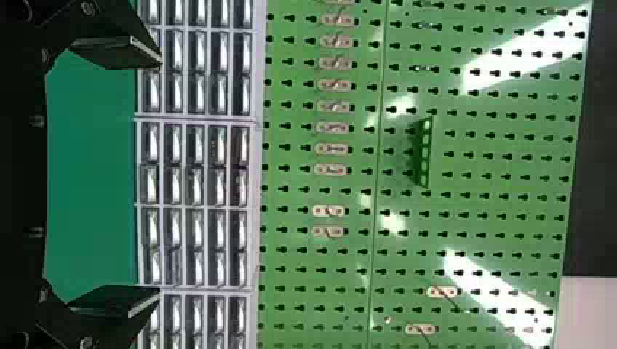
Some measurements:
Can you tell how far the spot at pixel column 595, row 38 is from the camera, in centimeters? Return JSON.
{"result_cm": 81.8}

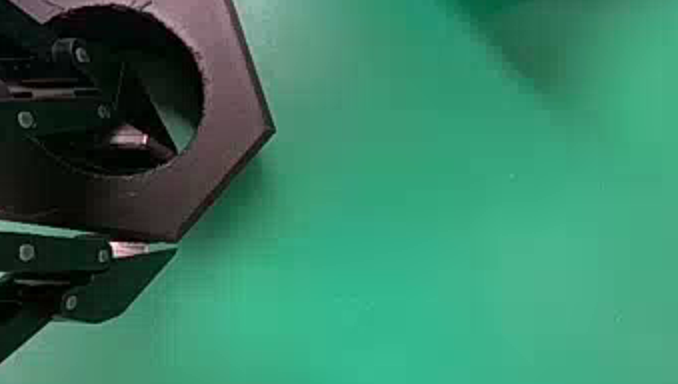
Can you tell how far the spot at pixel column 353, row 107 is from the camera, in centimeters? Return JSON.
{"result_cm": 41.6}

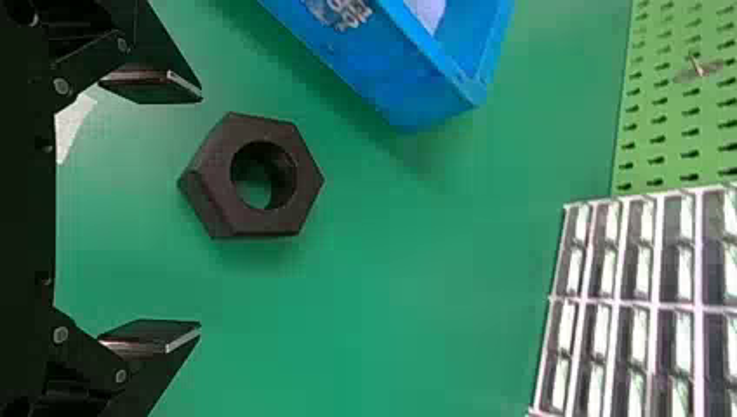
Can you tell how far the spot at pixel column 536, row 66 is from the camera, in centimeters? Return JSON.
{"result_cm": 61.8}

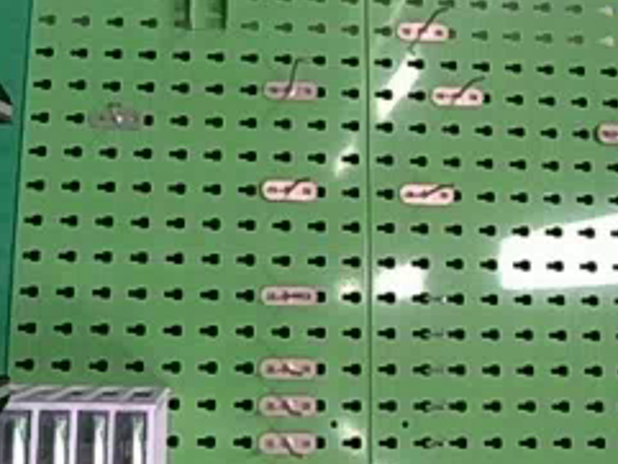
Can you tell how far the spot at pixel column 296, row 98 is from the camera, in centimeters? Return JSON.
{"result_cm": 81.8}

